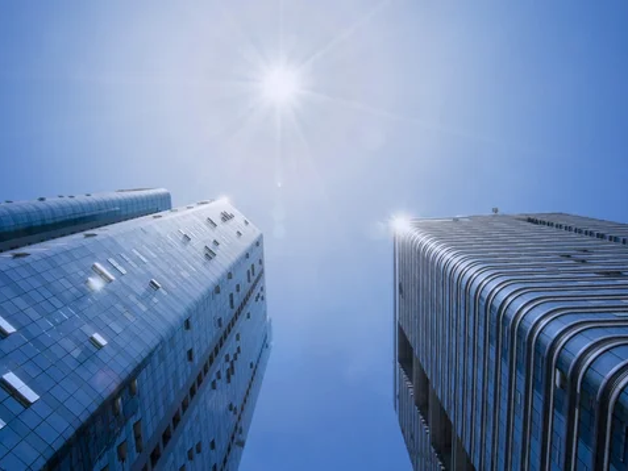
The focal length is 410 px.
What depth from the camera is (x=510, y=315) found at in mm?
47362

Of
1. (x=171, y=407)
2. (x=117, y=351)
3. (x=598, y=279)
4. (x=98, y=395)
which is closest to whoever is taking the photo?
(x=98, y=395)

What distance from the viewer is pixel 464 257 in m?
69.0

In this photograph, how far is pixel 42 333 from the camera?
95.0 ft

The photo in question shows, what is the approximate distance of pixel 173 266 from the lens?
57.5 m

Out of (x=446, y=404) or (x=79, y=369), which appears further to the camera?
(x=446, y=404)

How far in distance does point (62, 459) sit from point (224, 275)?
164ft

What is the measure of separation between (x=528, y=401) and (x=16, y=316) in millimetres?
46756

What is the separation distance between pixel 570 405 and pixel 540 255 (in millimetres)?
37414

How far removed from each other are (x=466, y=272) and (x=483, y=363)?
44.6 feet

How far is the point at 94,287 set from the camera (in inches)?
1521

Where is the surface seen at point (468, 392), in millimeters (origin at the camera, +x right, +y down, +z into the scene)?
(22411, 23096, 62124)

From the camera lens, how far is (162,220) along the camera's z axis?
67263mm

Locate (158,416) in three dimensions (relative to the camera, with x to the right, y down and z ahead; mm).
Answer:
(-15639, 18167, 40479)

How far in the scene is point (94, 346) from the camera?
32.7 m

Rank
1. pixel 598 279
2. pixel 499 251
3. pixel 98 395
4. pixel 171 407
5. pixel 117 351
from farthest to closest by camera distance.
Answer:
pixel 499 251 → pixel 598 279 → pixel 171 407 → pixel 117 351 → pixel 98 395

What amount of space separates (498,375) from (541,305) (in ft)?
36.8

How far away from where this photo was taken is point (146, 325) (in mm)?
41473

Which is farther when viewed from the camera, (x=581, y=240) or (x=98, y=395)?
(x=581, y=240)

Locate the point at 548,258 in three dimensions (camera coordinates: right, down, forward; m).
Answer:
(36.14, 3.60, 66.52)

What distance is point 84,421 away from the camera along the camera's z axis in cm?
2684

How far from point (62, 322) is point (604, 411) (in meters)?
41.8

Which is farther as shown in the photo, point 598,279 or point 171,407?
point 598,279
